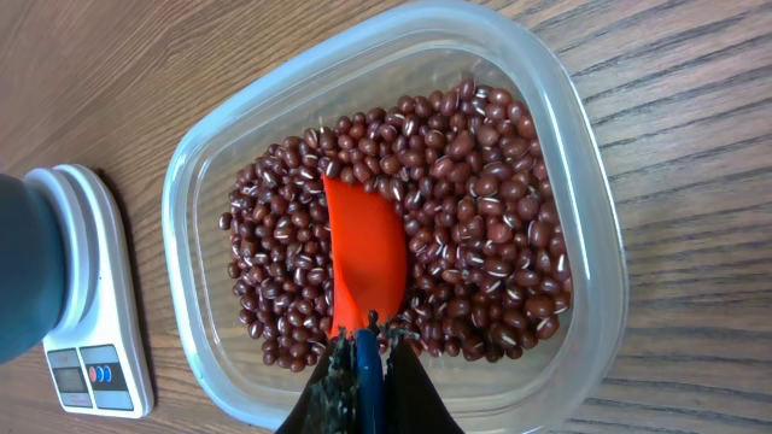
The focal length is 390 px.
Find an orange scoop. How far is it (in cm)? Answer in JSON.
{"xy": [366, 224], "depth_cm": 13.2}
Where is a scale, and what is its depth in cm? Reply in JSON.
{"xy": [92, 344], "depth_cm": 32.1}
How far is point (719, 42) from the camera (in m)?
0.123
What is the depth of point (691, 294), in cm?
12.9
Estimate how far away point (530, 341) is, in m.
0.113
